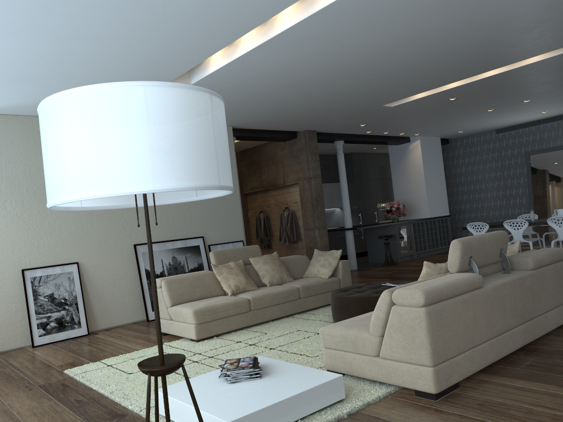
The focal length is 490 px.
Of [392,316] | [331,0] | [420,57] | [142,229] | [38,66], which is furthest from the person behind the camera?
[142,229]

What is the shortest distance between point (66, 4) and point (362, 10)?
2.41 metres

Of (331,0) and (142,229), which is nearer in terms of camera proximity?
(331,0)

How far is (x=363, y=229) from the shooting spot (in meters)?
13.9

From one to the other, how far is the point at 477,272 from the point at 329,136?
7.12m

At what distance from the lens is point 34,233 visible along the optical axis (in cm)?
638

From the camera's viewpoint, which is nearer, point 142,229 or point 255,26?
point 255,26

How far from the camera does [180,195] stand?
2254 millimetres

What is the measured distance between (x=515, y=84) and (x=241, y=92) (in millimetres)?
4486

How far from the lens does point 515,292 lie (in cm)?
379

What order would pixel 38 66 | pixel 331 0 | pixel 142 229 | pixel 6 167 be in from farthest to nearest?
pixel 142 229 > pixel 6 167 > pixel 38 66 > pixel 331 0

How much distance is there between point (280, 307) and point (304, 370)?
8.91 feet

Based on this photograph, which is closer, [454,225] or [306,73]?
[306,73]

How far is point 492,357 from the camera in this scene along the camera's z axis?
348 cm

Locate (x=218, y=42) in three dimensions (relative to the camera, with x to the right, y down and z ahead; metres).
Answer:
(-0.60, -1.61, 4.65)

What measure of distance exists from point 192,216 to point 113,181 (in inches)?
251

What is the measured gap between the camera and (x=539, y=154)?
38.5 feet

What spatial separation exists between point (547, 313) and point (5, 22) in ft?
16.3

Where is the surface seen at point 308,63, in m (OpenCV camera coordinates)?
(0.31, -1.69, 5.59)

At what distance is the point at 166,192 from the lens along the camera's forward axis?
2.26 m

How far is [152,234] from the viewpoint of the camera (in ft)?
24.3

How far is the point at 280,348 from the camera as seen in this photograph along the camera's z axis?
15.3 ft

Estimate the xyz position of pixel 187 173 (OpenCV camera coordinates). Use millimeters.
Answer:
(-319, -126, 1651)
